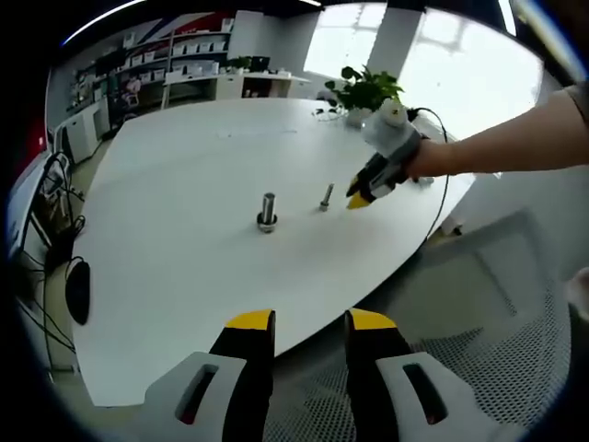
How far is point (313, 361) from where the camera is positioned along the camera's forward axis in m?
0.207

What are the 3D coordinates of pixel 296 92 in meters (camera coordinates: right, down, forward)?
(-0.173, -2.329, 2.870)

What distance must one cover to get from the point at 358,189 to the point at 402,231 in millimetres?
165

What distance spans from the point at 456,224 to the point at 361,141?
1982 mm

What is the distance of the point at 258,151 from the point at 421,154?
429 millimetres

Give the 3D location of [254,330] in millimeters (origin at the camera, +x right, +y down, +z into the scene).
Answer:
(-26, 52, 85)

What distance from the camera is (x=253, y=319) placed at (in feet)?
0.307

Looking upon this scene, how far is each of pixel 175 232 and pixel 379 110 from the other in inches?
14.76

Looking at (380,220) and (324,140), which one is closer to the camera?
(380,220)

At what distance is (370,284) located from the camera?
304 mm

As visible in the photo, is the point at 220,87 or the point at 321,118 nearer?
the point at 321,118

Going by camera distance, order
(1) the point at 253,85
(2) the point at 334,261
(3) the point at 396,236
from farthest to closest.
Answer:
(1) the point at 253,85 > (3) the point at 396,236 > (2) the point at 334,261

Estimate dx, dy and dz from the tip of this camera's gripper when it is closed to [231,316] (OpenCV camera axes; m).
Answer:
(-0.097, 0.070, 0.101)

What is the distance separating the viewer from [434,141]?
0.771 feet

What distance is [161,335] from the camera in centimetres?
17.4

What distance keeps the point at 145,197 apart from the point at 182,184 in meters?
0.095

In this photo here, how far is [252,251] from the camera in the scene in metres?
0.301

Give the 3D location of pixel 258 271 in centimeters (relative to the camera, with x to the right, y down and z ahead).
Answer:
(-7.3, 6.9, 28.1)

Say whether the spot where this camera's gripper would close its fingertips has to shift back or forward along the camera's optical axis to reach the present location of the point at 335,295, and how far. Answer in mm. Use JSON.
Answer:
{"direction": "forward", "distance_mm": 157}

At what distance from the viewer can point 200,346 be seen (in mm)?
184

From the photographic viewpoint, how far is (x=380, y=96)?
785 mm

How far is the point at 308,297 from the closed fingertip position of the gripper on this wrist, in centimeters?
15.5

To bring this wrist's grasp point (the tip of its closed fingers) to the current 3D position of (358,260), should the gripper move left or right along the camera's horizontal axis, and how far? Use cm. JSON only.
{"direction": "right", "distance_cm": 9.5}

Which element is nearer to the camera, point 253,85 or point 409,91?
point 409,91

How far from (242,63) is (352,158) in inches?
134.96

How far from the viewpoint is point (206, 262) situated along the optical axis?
0.268 metres

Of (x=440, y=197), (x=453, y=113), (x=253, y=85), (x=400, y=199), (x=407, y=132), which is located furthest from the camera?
(x=253, y=85)
